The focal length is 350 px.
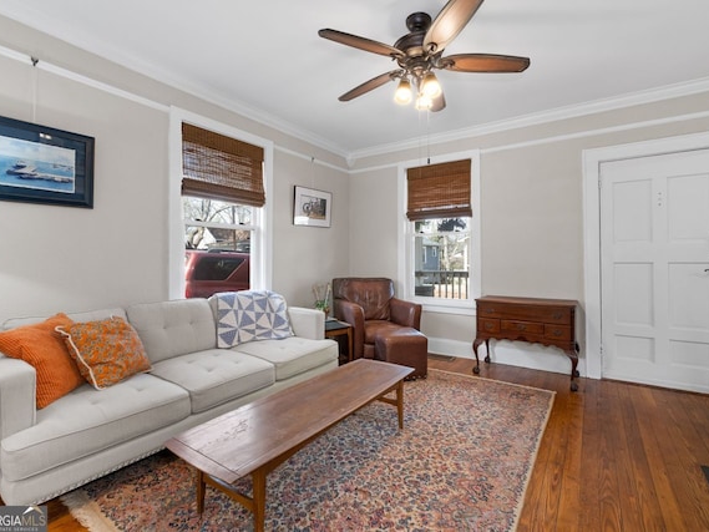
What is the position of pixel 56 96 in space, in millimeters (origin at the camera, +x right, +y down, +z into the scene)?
(-1905, -1087, 2302)

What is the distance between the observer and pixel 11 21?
2.13m

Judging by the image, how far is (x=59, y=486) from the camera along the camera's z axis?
5.13 ft

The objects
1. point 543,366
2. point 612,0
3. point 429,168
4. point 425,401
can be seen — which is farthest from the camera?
point 429,168

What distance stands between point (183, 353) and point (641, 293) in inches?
155

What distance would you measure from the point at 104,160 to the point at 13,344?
1358 mm

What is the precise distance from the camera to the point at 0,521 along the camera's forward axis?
1451 millimetres

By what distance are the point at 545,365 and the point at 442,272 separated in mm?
1488

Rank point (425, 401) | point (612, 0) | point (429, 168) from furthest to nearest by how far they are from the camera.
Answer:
point (429, 168) > point (425, 401) > point (612, 0)

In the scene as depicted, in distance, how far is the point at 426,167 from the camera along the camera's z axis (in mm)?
4233

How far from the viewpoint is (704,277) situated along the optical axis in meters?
2.83

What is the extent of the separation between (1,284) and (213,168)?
5.48 feet

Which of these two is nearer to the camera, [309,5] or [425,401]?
[309,5]

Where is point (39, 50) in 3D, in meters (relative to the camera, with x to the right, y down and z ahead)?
(-1.95, -1.34, 2.23)

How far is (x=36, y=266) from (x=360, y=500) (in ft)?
7.71

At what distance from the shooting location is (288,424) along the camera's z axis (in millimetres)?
1607

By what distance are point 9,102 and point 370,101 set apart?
8.27ft

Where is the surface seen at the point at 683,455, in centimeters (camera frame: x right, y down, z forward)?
(194, 112, 197)

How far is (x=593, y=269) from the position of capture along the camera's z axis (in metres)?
3.26

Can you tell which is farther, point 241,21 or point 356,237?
point 356,237

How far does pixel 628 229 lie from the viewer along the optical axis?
10.3ft

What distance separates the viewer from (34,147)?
2201 mm

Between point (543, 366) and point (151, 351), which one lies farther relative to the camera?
point (543, 366)
